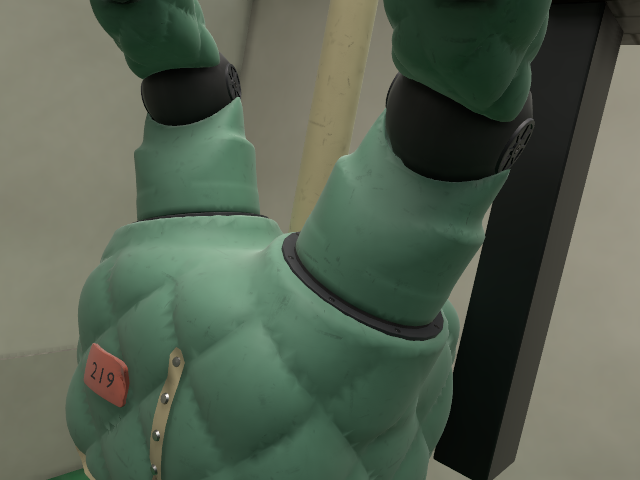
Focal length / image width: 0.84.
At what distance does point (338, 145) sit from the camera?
0.588 m

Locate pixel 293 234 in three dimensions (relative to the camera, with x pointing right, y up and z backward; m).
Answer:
(-0.026, 0.005, -0.519)

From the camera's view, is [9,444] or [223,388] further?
[9,444]

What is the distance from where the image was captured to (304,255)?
1.508ft

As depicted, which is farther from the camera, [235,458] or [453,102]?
[235,458]

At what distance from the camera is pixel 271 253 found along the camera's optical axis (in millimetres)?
473

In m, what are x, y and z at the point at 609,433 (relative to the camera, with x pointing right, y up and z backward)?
(0.657, -0.439, -1.223)

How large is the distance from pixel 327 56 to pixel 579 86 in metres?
0.269

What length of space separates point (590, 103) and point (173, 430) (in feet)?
1.778

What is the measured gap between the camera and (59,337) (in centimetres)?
171.9

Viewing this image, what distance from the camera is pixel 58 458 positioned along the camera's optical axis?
5.916 ft

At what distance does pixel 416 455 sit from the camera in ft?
1.823

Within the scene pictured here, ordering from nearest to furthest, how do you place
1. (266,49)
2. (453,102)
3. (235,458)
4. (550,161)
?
(453,102)
(235,458)
(550,161)
(266,49)

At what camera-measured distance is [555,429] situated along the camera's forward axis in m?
1.297

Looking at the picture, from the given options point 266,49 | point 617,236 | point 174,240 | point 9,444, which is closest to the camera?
point 174,240

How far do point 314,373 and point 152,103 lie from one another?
0.395m

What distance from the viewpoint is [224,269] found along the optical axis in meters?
0.482

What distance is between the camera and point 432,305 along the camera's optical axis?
449 mm

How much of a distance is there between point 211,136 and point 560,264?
442 millimetres

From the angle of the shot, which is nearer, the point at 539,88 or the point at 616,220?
the point at 539,88

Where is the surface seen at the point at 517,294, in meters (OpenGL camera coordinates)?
(0.222, -0.061, -0.606)

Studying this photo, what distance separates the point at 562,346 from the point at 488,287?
0.792 meters

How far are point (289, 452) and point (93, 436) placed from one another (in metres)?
0.243
